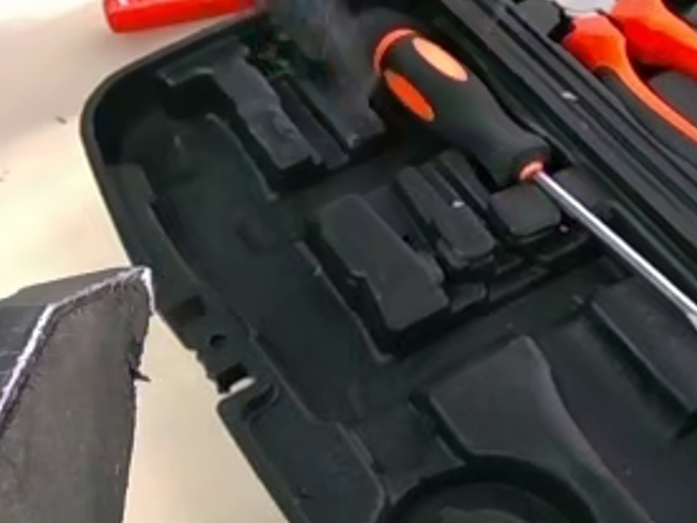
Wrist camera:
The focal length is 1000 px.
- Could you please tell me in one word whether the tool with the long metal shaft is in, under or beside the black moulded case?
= In
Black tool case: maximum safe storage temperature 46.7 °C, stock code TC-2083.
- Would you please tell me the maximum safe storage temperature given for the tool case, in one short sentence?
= The tool case's maximum safe storage temperature is 46.7 °C.
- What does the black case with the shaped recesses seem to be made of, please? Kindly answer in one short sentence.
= It seems to be made of moulded plastic.
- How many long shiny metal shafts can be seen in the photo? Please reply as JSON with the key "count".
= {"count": 1}
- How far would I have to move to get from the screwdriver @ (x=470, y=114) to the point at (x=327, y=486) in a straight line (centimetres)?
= 13.5
